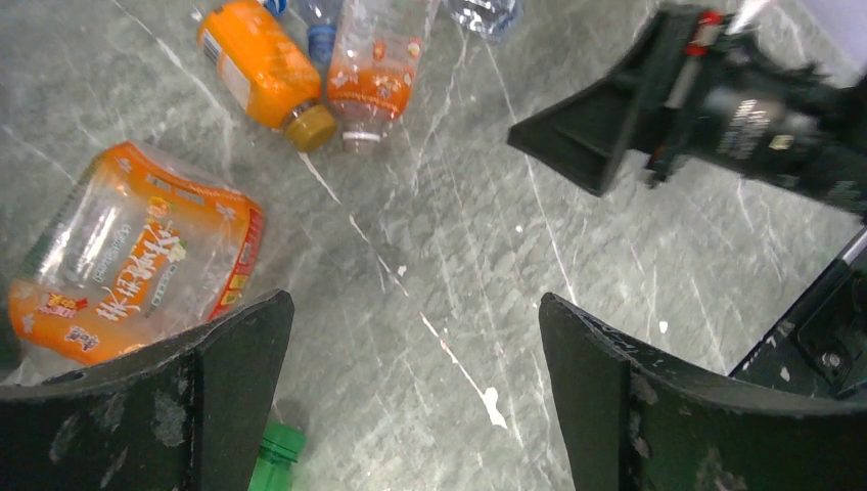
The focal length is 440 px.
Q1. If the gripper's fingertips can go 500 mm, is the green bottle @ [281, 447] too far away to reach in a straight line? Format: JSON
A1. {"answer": false}

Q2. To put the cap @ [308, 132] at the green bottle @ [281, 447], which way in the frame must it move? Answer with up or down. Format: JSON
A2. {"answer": "down"}

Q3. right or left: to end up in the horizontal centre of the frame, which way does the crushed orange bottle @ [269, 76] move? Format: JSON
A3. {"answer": "right"}

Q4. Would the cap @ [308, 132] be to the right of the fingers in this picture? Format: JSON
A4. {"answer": false}

